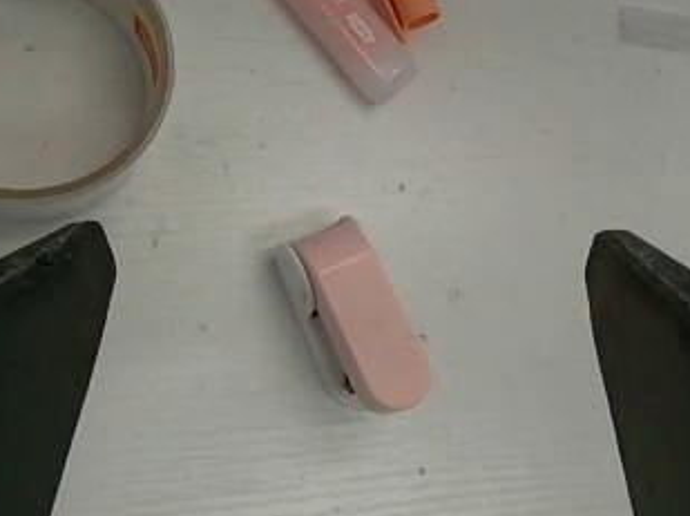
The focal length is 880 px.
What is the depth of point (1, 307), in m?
0.11
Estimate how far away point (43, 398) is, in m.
0.12
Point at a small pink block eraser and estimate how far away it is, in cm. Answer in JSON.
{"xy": [360, 322], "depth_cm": 27.6}
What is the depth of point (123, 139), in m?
0.30
